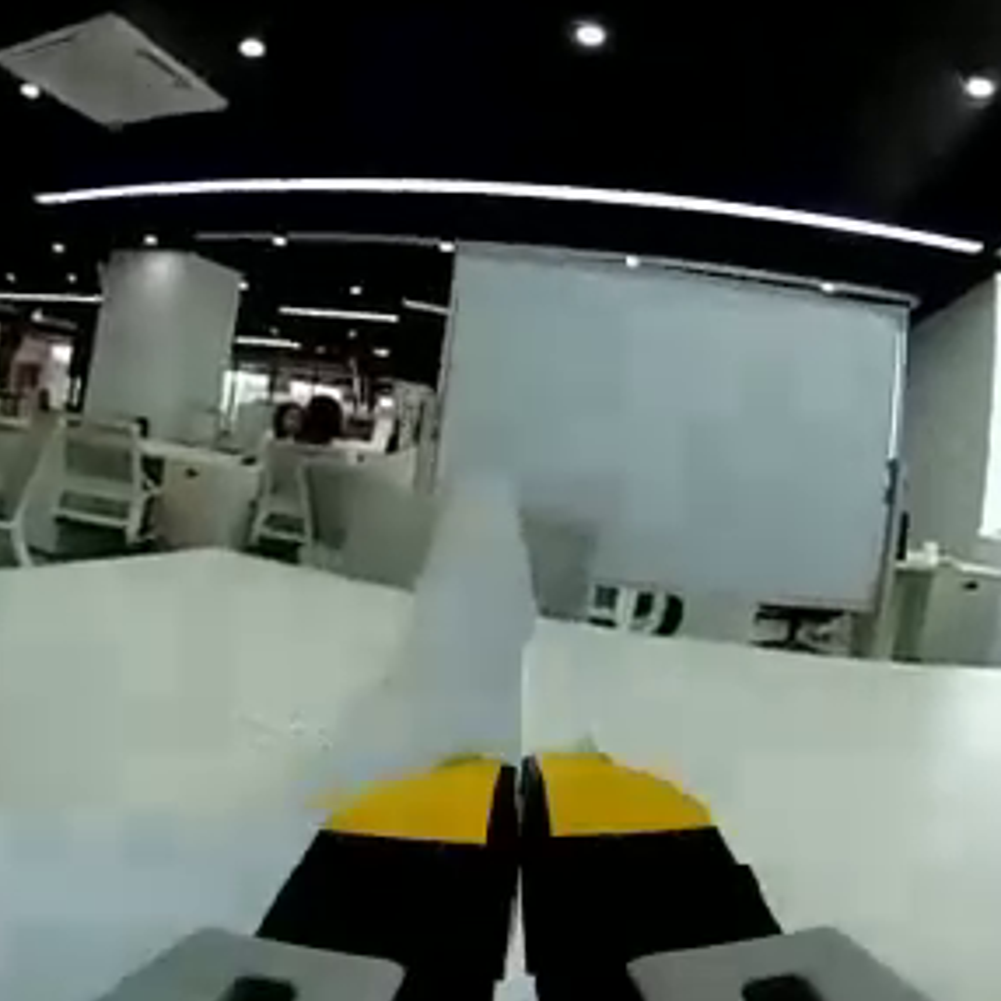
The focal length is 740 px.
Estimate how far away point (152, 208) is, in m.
4.82
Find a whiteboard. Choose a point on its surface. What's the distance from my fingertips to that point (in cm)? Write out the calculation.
Where the fingertips would meet: pixel (577, 728), depth ≈ 12.8 cm
Whiteboard: pixel (705, 418), depth ≈ 135.8 cm
Ahead = object depth - fingertip depth = 135.8 - 12.8 = 123.0 cm
Right of the fingertips ≈ 34.5 cm
Down from the fingertips ≈ -7.3 cm
Straight-line distance = √(ahead² + right² + down²) = √(123.0² + 34.5² + (-7.3)²) = 128.0 cm
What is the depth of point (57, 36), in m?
2.50
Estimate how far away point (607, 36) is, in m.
3.02
